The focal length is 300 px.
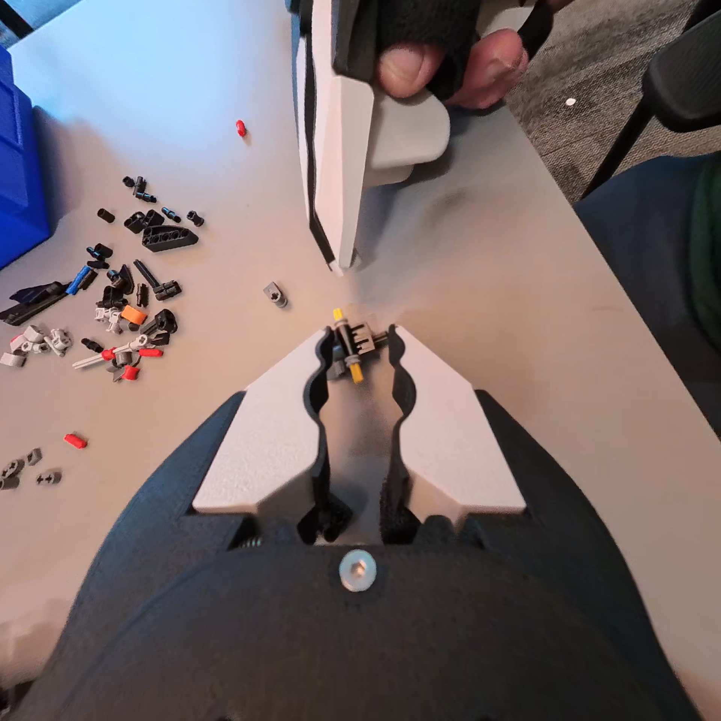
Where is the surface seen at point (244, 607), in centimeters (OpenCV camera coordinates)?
(-1.7, 3.7, 4.5)

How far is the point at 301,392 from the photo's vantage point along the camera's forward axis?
0.302ft

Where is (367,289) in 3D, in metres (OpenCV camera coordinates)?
(0.004, -0.040, 0.170)

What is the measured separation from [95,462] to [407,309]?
0.694ft

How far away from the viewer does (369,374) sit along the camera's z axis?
158 millimetres

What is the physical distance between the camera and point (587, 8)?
1.030 metres

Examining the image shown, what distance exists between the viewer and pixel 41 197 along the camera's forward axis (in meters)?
0.249

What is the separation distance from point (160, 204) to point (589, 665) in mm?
302

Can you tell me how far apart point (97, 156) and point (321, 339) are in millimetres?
300

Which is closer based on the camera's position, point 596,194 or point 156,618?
point 156,618

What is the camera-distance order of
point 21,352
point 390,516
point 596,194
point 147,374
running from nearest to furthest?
point 390,516 → point 147,374 → point 21,352 → point 596,194

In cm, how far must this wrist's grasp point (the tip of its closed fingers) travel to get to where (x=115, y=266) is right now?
20.0

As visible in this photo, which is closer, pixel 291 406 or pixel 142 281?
pixel 291 406

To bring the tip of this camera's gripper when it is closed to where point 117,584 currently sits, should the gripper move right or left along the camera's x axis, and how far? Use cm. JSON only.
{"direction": "left", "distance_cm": 4.1}

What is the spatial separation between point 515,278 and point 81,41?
1.594 feet

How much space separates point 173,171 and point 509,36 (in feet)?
0.756

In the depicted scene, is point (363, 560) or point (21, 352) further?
point (21, 352)

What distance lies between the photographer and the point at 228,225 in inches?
8.08

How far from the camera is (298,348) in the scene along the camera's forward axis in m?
0.114

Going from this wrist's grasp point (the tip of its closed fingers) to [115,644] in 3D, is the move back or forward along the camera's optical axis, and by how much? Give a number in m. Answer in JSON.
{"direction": "back", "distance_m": 0.110}

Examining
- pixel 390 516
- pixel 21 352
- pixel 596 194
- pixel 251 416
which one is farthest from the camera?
pixel 596 194

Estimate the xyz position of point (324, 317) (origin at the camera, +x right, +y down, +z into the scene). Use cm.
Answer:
(-2.1, -2.5, 17.2)

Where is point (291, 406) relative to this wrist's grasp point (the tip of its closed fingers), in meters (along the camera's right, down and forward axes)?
(-0.020, 0.029, -0.064)

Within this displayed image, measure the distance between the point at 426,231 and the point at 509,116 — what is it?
0.083 metres

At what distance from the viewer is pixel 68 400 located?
20.4 cm

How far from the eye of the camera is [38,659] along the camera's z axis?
0.166 metres

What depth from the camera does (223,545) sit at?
56mm
